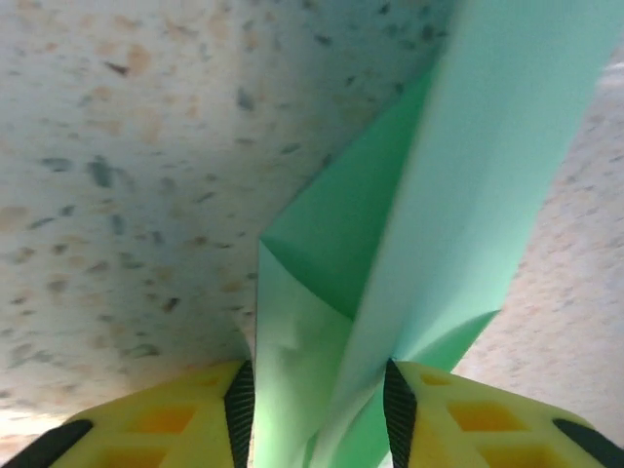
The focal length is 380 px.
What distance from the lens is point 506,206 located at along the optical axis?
113 mm

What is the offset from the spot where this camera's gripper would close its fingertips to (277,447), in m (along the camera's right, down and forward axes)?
(-0.012, 0.026, 0.017)

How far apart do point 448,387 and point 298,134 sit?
0.06 metres

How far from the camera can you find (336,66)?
71mm

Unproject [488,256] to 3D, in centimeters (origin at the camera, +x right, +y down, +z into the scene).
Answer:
(5.5, 0.6, 12.0)

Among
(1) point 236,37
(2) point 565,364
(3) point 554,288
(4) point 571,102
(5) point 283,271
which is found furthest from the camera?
(2) point 565,364

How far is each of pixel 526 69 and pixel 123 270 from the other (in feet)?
0.33

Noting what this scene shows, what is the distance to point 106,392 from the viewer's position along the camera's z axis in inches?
3.11

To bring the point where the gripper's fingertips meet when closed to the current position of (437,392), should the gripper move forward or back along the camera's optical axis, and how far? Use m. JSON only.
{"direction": "back", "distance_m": 0.021}

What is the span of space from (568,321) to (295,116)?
0.18 metres

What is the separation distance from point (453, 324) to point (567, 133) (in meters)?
0.07

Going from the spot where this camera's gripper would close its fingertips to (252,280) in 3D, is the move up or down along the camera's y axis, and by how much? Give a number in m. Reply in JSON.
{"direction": "up", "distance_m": 0.025}

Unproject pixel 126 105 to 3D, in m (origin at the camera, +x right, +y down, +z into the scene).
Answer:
(-0.029, -0.020, 0.058)

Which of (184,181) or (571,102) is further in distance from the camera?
(571,102)

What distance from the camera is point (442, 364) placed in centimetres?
13.5

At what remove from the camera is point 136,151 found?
2.43 inches

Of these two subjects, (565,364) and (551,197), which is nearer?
(551,197)

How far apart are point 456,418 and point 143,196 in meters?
0.07

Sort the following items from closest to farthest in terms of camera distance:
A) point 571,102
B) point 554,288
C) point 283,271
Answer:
point 283,271, point 571,102, point 554,288

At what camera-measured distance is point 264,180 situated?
7.5 centimetres

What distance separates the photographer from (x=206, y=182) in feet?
0.23

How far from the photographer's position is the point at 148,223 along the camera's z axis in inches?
2.67

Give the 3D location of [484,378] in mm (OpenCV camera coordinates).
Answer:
(74, 61, 165)

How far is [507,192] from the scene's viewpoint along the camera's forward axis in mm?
110

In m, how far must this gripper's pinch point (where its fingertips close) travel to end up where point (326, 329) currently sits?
0.01

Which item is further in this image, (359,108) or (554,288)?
(554,288)

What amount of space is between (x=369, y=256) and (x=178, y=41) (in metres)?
0.06
